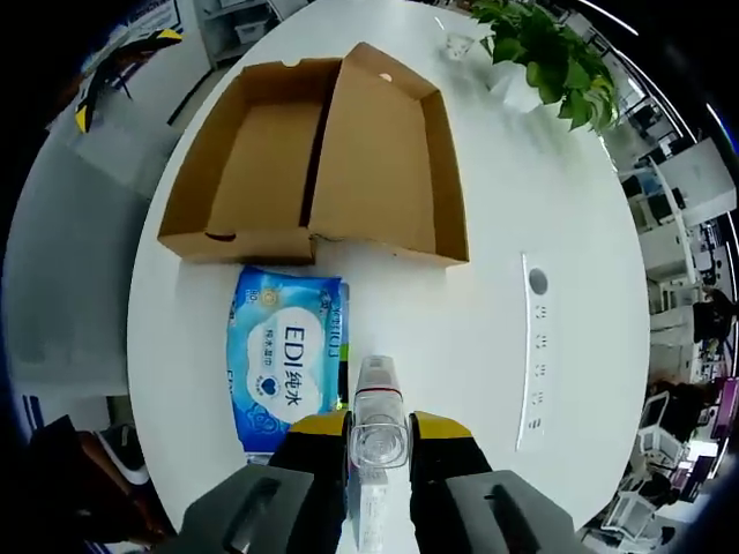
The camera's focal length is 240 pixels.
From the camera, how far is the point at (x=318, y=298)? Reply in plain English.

About 21.9 cm from the camera.

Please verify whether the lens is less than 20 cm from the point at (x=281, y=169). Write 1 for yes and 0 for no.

0

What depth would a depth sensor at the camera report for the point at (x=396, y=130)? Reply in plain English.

About 25.4 cm from the camera.

